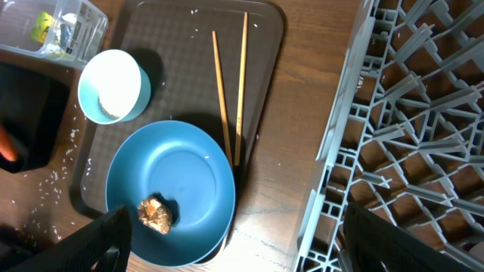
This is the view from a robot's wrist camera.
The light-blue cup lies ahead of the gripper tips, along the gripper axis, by 342 millimetres.
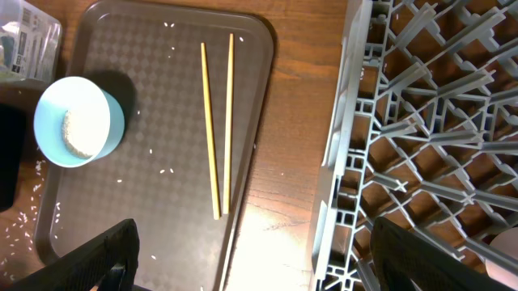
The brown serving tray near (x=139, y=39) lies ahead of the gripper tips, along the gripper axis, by 336 millimetres.
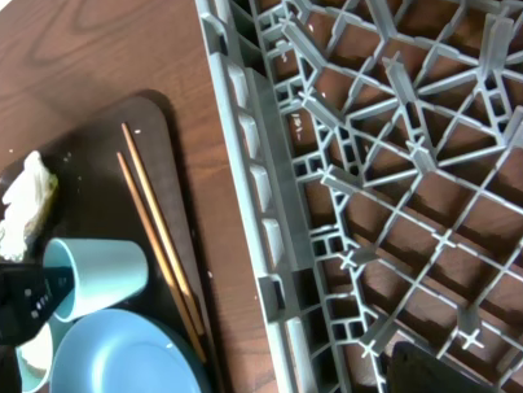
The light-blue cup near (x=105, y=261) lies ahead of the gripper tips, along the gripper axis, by 276 millimetres.
